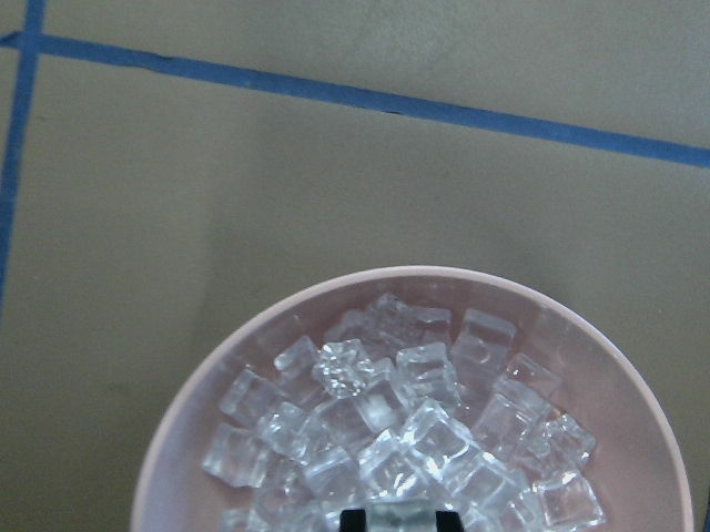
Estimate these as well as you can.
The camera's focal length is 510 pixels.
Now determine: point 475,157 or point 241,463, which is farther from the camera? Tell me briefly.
Point 475,157 is more distant.
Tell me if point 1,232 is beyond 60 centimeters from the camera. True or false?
false
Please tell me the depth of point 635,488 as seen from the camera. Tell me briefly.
20.7 centimeters, roughly.
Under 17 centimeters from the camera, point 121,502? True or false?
false
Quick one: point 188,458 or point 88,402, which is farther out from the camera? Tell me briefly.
Point 88,402 sits farther back.
